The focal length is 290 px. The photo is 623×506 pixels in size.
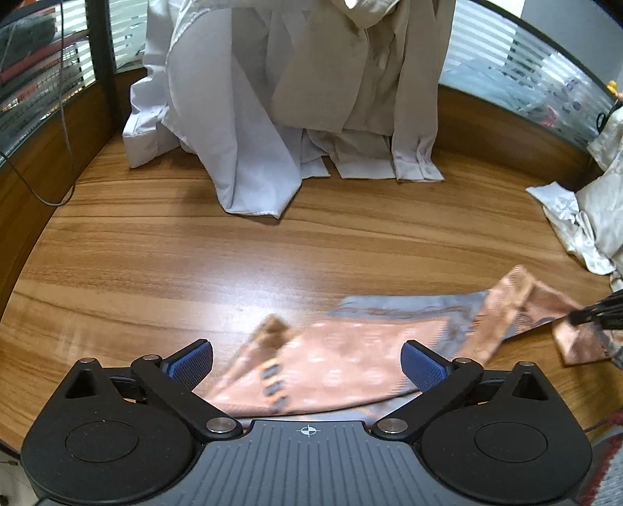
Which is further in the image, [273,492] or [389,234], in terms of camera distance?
[389,234]

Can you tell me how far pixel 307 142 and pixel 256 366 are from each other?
0.345 m

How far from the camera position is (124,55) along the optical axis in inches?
14.20

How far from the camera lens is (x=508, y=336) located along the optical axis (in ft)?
0.895

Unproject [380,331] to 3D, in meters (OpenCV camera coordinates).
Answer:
(0.068, 0.060, 0.274)

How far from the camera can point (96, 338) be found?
232 mm

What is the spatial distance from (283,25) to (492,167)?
51.0cm

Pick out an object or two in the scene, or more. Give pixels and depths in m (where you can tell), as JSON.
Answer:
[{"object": "grey cable", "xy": [64, 126]}, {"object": "wooden table", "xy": [234, 249], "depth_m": 0.318}]

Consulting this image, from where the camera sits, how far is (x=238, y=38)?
29.3cm

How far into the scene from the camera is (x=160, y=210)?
13.43 inches

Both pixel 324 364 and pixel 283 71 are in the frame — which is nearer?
pixel 324 364

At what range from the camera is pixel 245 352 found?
9.76 inches

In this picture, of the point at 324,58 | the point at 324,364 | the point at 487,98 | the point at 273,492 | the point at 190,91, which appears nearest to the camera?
the point at 273,492

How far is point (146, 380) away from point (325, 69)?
0.414m

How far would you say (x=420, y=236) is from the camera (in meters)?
0.366

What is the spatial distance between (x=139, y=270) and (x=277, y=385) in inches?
7.70

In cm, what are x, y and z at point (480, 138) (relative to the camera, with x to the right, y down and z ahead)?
(36.7, -28.3, 50.4)

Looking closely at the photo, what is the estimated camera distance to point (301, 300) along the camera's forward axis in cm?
29.1
